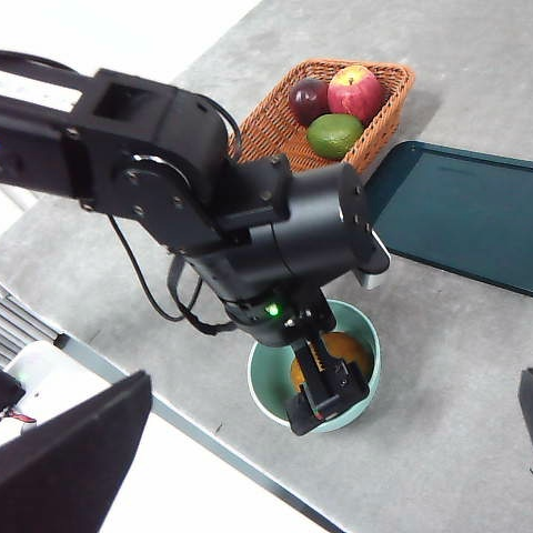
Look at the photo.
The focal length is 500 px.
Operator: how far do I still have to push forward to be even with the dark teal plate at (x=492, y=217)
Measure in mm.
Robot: 403
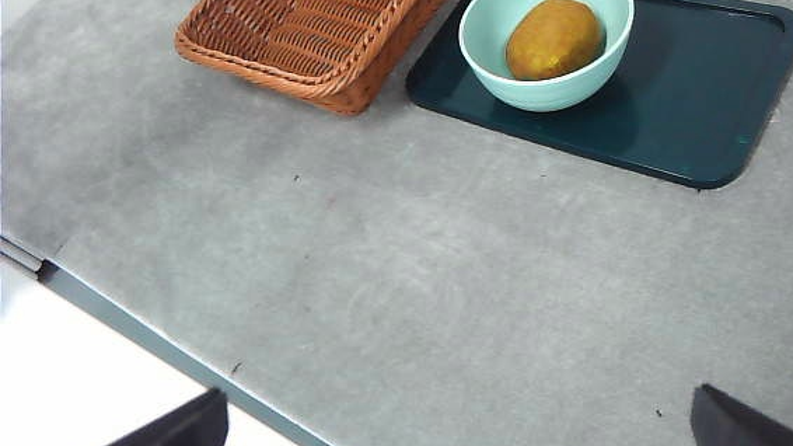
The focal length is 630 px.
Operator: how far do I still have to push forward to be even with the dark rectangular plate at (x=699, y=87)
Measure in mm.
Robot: 351
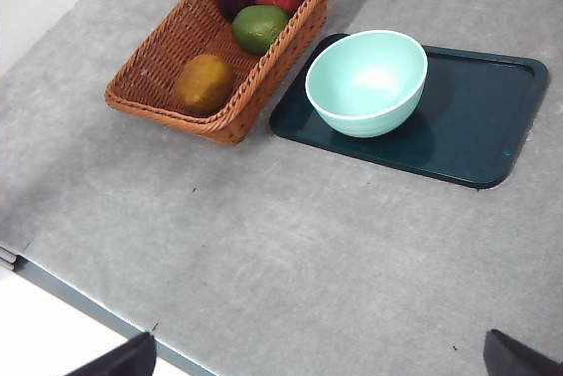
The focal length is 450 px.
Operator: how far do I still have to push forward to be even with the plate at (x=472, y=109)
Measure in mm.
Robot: 364
